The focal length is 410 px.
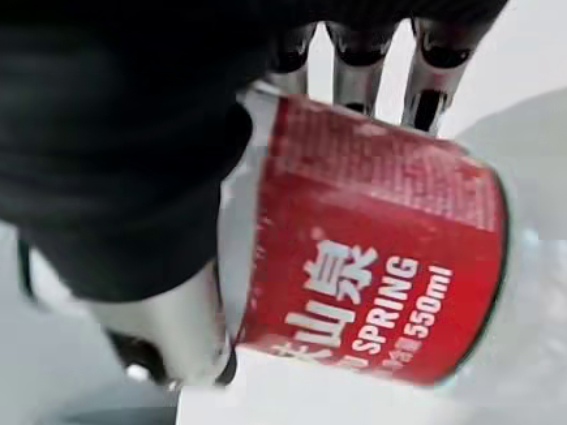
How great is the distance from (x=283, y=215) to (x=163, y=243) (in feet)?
0.12

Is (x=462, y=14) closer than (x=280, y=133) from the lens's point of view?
Yes

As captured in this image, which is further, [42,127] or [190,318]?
[190,318]

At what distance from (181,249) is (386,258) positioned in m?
0.05

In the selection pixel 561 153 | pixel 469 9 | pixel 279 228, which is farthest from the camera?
pixel 561 153

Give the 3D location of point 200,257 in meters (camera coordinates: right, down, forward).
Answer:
(-0.014, 0.008, 0.069)

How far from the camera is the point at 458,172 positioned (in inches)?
4.28

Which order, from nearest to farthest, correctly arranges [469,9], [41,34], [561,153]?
[41,34] → [469,9] → [561,153]

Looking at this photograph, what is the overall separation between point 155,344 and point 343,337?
50 millimetres

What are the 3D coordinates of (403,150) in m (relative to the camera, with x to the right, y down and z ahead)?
(0.031, -0.016, 0.108)

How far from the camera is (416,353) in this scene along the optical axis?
105 mm

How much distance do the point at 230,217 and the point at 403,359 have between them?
0.06 meters

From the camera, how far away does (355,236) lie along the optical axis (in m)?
0.09

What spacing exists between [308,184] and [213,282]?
3.2cm

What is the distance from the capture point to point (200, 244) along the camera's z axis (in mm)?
67

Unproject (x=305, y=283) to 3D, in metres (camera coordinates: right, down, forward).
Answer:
(0.005, 0.017, 0.096)

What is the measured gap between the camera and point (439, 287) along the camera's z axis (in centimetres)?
9.8

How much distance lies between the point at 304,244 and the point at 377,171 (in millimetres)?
26

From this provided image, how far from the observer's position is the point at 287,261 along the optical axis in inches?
3.66

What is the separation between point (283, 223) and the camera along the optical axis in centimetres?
9.1

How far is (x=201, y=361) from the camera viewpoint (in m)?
0.08

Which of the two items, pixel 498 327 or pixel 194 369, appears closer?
pixel 194 369

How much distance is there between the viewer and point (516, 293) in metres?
0.12
